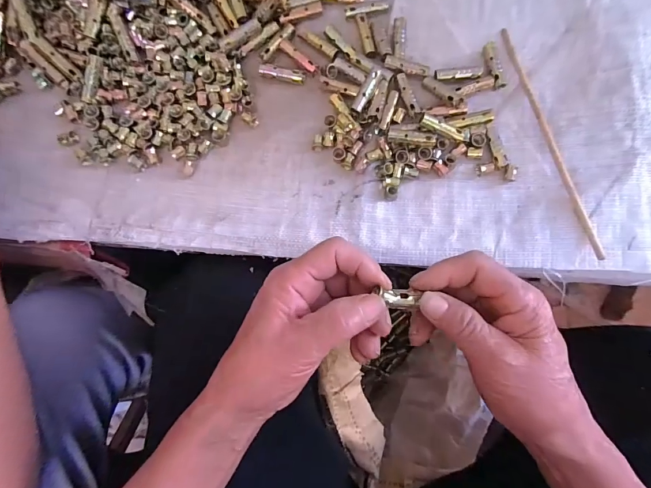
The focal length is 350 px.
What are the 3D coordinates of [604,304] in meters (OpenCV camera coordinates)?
(0.564, 0.122, 0.668)

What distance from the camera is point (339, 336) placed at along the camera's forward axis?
0.195 m

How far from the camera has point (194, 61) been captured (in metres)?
0.324

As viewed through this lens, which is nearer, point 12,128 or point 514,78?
point 514,78

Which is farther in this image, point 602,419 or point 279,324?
point 602,419

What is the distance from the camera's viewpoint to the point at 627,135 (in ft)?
0.869

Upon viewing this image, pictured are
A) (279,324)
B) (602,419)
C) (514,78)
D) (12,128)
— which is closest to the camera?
(279,324)

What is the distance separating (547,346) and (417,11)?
1.005 ft

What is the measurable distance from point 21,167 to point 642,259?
531mm

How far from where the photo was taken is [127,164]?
1.043 ft

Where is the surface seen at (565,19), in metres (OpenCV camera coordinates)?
(0.217, -0.202, 0.292)

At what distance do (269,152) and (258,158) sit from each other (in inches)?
0.43

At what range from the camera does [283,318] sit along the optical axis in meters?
0.206

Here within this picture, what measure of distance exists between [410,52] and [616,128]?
0.187 m

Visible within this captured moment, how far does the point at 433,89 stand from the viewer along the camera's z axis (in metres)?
0.294

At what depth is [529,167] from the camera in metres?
0.279

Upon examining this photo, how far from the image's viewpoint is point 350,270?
0.705 feet

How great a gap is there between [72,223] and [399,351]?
1.385ft

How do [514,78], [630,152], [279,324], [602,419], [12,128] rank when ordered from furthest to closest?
[602,419]
[12,128]
[514,78]
[630,152]
[279,324]

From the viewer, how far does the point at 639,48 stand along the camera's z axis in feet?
0.898

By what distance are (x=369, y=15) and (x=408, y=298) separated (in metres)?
0.265

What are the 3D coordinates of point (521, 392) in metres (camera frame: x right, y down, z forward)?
(0.112, 0.084, 0.192)

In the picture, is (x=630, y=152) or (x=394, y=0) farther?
(x=394, y=0)
